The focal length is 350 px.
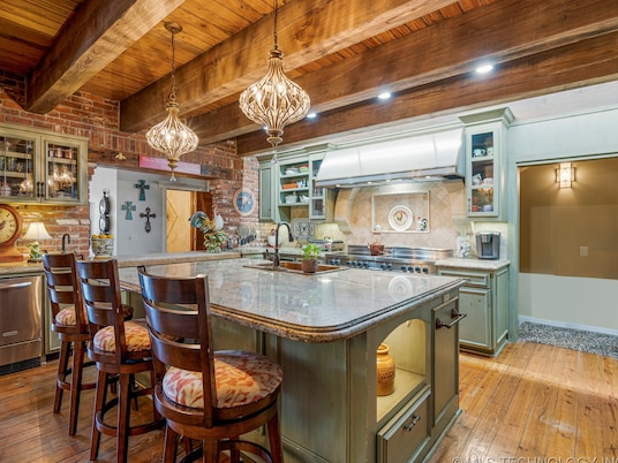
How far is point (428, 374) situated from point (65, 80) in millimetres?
3208

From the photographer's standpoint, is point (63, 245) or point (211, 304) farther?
point (63, 245)

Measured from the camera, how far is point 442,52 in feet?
7.68

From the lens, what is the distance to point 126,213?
258 inches

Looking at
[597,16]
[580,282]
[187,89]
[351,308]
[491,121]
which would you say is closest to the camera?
[351,308]

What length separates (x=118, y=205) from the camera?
646cm

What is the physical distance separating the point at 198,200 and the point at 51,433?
175 inches

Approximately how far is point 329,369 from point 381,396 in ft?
1.42

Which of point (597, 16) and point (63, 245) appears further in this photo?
point (63, 245)

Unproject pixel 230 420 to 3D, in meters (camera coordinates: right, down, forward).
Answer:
(-0.28, 0.66, 1.20)

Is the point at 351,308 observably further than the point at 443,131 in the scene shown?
No

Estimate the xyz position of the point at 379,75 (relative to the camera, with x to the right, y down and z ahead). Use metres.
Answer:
(0.53, -1.17, 2.64)

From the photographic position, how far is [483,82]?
9.53 feet

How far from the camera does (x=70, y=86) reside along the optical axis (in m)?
2.69

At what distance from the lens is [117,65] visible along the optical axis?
119 inches

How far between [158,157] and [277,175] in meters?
1.87

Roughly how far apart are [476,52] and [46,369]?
13.6 feet

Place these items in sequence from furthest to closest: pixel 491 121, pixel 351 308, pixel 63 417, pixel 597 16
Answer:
pixel 491 121 > pixel 63 417 > pixel 597 16 > pixel 351 308

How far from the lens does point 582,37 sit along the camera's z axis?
6.42 ft

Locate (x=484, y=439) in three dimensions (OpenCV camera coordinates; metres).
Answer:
(1.04, 1.24, 2.13)

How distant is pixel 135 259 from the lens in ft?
11.5

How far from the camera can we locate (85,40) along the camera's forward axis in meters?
2.15

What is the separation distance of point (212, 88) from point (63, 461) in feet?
8.57
